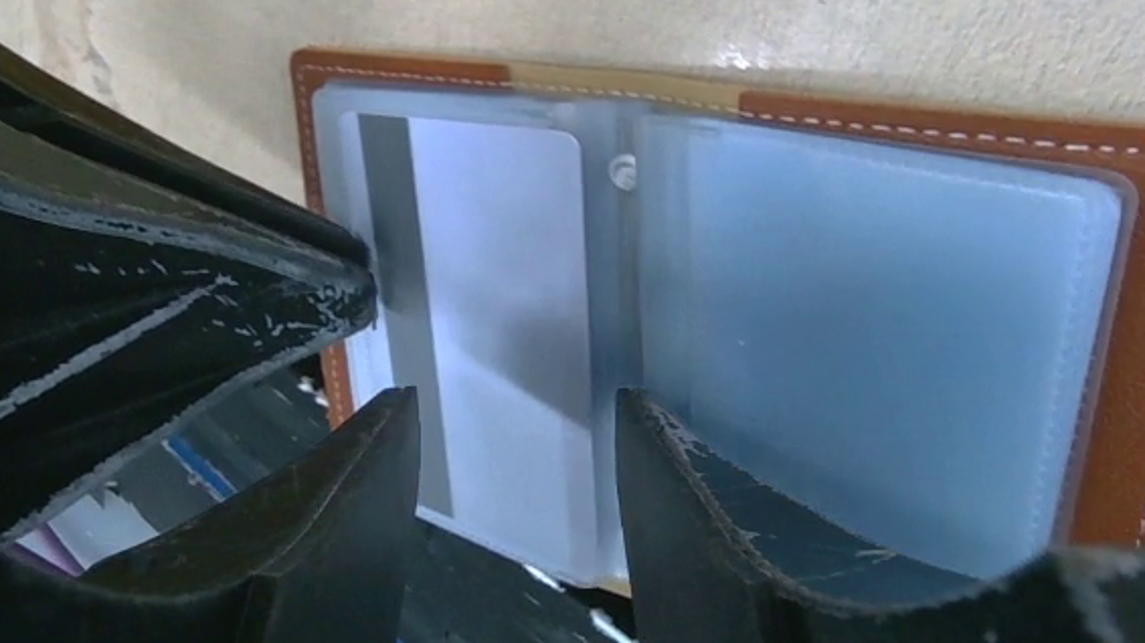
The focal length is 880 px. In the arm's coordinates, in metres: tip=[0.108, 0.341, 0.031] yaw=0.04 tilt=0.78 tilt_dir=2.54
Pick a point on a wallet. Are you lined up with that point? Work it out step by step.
Wallet: at (909, 294)
Going straight down, the gripper lands at: (549, 392)
Gap right in the picture: about 0.055 m
Gap up in the picture: about 0.033 m
Picture right, in the arm's axes = (cos(yaw), sin(yaw)) = (cos(0.04), sin(0.04)) = (0.999, 0.040)
Picture up, in the arm's axes = (-sin(yaw), cos(yaw)) = (-0.040, 0.999)
Move = gap right * picture right + gap up * picture up = 0.055 * (0.999, 0.040) + 0.033 * (-0.040, 0.999) = (0.054, 0.035) m
Target = tip + move = (0.108, 0.341) + (0.054, 0.035) = (0.162, 0.376) m
Length of the move = sqrt(0.054^2 + 0.035^2) = 0.064 m
Lined up (within 0.02 m)? 0.064 >= 0.02, so no
